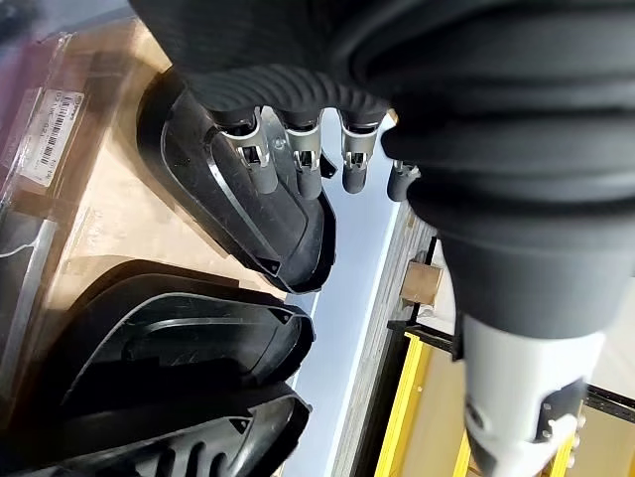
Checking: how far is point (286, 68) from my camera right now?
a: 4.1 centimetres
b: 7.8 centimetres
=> b
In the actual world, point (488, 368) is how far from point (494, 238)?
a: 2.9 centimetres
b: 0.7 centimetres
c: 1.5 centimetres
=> a
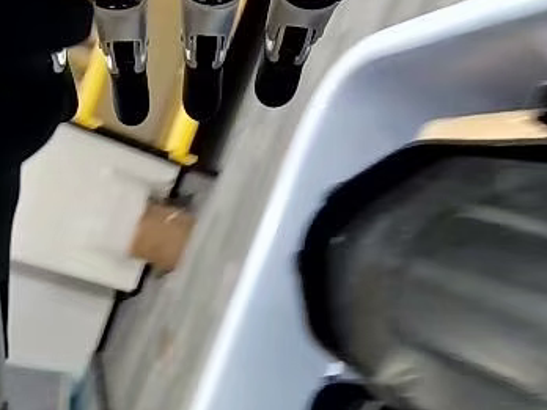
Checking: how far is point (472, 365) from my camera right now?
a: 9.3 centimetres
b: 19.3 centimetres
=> b
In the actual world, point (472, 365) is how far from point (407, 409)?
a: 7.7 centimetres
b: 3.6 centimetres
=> b
